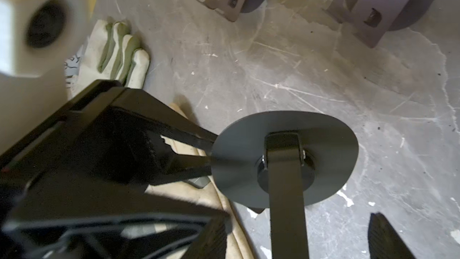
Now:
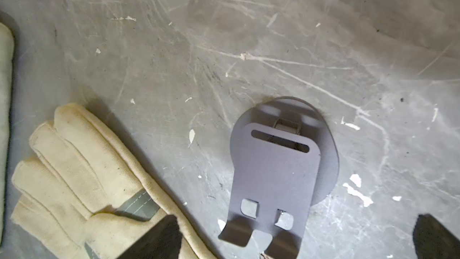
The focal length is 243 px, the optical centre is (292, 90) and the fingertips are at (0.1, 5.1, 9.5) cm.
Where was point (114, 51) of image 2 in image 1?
[201, 74]
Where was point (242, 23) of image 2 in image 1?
[278, 65]
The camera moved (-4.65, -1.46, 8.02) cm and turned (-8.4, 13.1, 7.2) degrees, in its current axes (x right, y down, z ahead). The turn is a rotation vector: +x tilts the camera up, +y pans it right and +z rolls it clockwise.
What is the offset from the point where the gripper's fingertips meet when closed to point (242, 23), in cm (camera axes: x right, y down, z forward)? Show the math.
Same point in image 1: (278, 65)
Lens distortion: small
Without the rotation = (278, 65) rotated by (8.4, -13.1, -7.2) degrees = (214, 32)
Disparity in x = 214 - 242 = -28 px
Pixels from centre = 214 - 292 = -78 px
Depth = (focal length × move right - pixels from centre × move ahead) / disparity = (243 × (-4.65) - (-78) × 8.02) / (-28) = (-1129.95 - (-625.56)) / (-28) = -504.39 / (-28) = 18.0 cm
Right of the camera ≈ -3.7 cm
Down from the camera ≈ -4.6 cm
From the fingertips = (right, down, depth) - fingertips = (-3.7, -4.6, 18.0) - (0.1, 5.1, 9.5) = (-3.8, -9.7, 8.5) cm
If I closed now, would that point be between the fingertips? no
